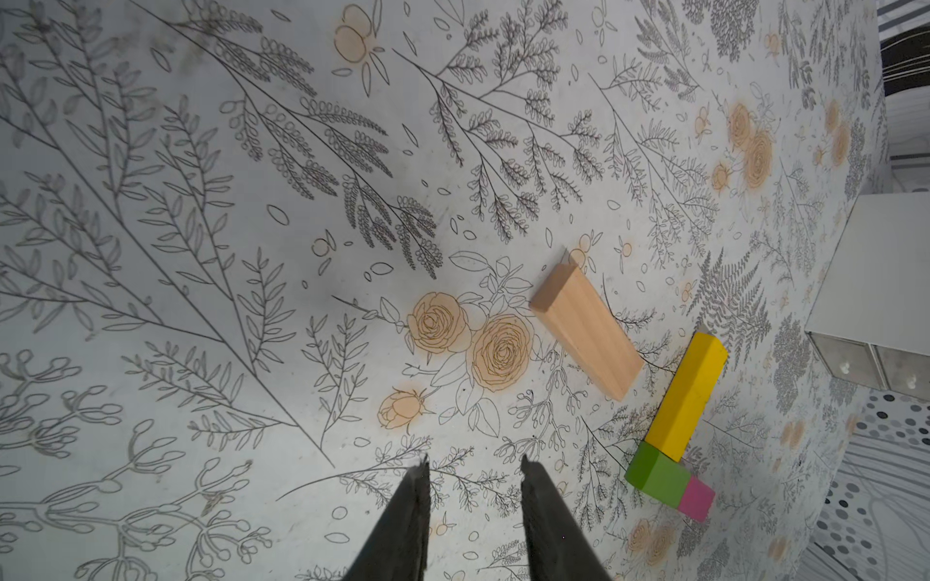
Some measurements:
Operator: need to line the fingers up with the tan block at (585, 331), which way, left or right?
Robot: right
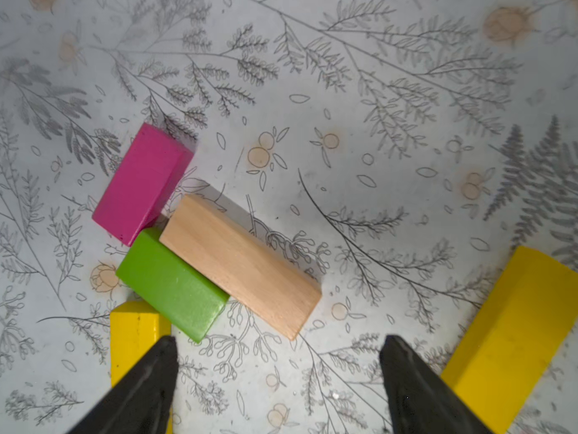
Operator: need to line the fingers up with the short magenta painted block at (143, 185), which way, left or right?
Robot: left
